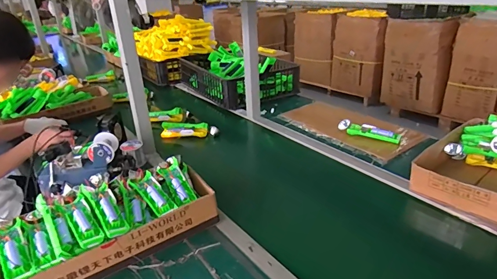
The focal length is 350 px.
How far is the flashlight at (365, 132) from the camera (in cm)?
116.3
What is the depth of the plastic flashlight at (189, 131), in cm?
128.4
